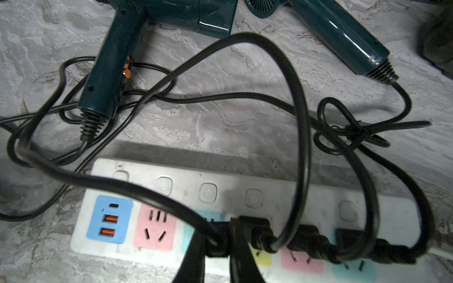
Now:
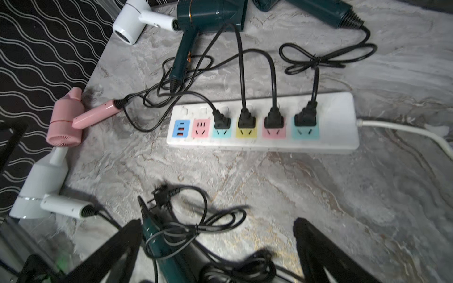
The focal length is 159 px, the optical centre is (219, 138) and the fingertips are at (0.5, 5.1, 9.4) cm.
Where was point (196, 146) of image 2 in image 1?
[145, 264]
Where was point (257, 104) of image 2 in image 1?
[265, 187]
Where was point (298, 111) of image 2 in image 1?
[341, 224]
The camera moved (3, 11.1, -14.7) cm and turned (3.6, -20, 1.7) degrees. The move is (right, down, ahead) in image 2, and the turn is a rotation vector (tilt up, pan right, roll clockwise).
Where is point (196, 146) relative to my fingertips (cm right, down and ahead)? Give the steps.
Match in image 1: (145, 264)
Lens distortion: small
Corrected for the turn = (145, 264) rotated by (-3.6, 20, -1.7) degrees = (207, 270)
Disparity in y = 270 - 146 = 124 px
Pixels from centre = 270 - 138 = 132 px
Depth = (focal length · move down - pixels from centre · move ahead) / disparity = (159 · 11.1 - 132 · (-14.7)) / 124 = (1764.9 - (-1940.4)) / 124 = 3705.3 / 124 = 29.9 cm
Right of the camera = (x - centre x) · depth / focal length = (196 - 219) · 29.9 / 159 = -4.3 cm
Down from the camera = (y - centre y) · depth / focal length = (146 - 138) · 29.9 / 159 = 1.5 cm
Offset = (right, down, depth) - fingertips = (-4.3, 1.5, 29.9) - (0.5, 5.1, 9.4) = (-4.8, -3.6, 20.5) cm
Between the fingers? no
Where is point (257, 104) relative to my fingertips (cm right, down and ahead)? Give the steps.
Match in image 1: (265, 187)
Lens distortion: small
Corrected for the turn = (265, 187) rotated by (-3.6, 20, -1.7) degrees = (339, 206)
Disparity in y = 206 - 104 = 102 px
Pixels from centre = 206 - 138 = 68 px
Depth = (focal length · move down - pixels from centre · move ahead) / disparity = (159 · 11.1 - 68 · (-14.7)) / 102 = (1764.9 - (-999.6)) / 102 = 2764.5 / 102 = 27.1 cm
Right of the camera ≈ 6.5 cm
Down from the camera ≈ -5.5 cm
Offset = (right, down, depth) - fingertips = (6.5, -5.5, 27.1) - (0.5, 5.1, 9.4) = (6.0, -10.6, 17.7) cm
Between the fingers? no
